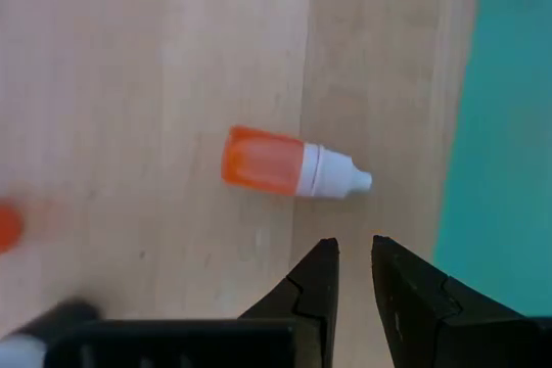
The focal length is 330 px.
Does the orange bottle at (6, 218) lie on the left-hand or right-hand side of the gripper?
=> left
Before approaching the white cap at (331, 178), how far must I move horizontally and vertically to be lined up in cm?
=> 0.7 left, then 2.1 up
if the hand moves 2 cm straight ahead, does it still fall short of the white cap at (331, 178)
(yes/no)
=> No
